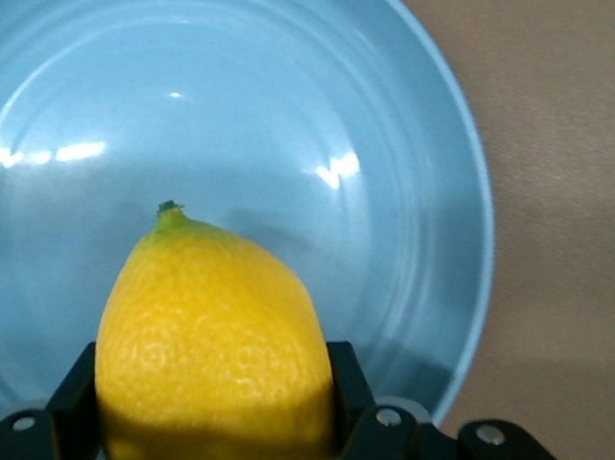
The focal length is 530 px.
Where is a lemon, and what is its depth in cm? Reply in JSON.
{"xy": [214, 370], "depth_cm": 10.6}
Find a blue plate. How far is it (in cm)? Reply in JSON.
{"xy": [132, 55], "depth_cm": 17.6}
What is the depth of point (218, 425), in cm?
10.4
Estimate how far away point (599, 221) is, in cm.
16.6
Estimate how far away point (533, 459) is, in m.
0.10
